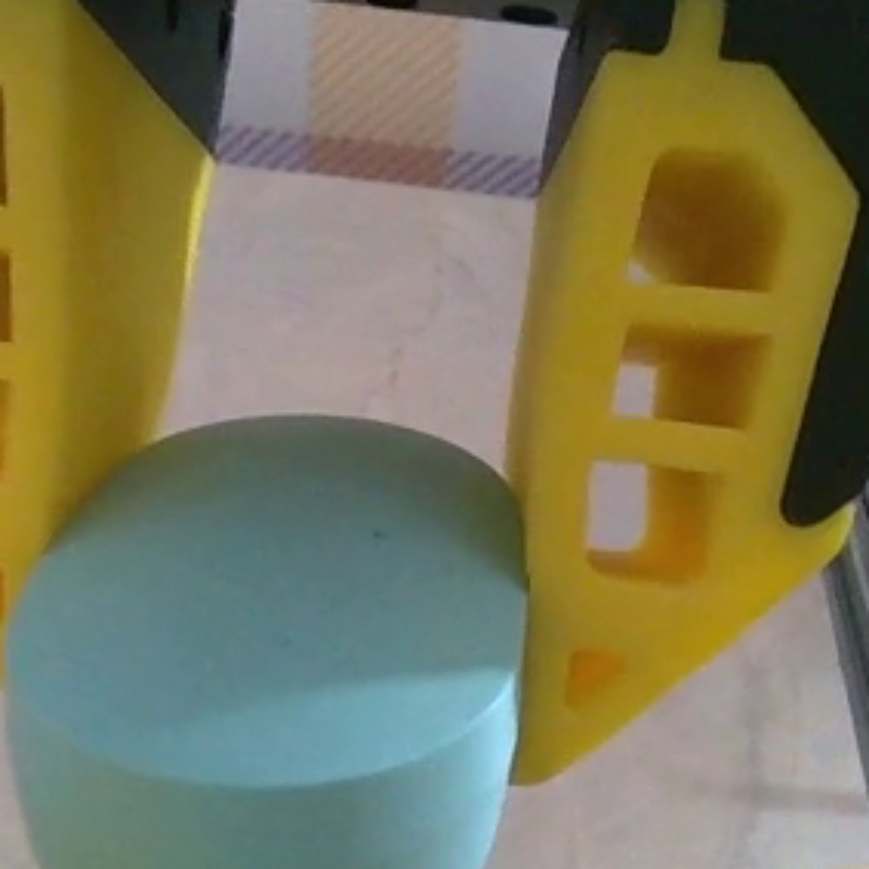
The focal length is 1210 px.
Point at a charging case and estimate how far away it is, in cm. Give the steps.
Location: (266, 775)
Edge pixels: (10, 707), (516, 707)
Size in the image = 516 - 10 = 506 px
True size ≈ 3.5 cm
Distance = focal length · true size / size in the image = 1210 · 3.5 / 506 = 8.4 cm
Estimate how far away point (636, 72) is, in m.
0.081
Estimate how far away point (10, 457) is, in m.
0.098
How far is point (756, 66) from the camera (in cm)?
8.0
